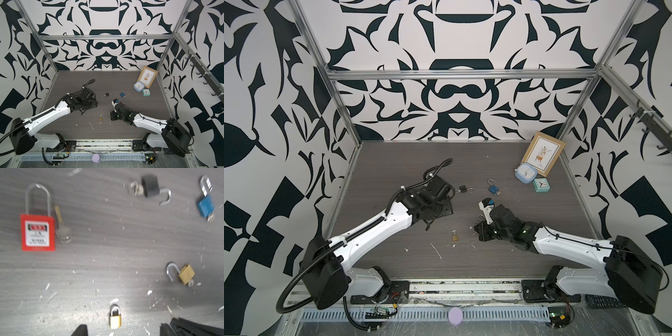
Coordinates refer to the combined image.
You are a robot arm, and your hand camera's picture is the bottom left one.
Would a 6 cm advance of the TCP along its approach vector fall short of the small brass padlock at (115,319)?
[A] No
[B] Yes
[B] Yes

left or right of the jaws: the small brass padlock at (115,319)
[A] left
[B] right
[A] left

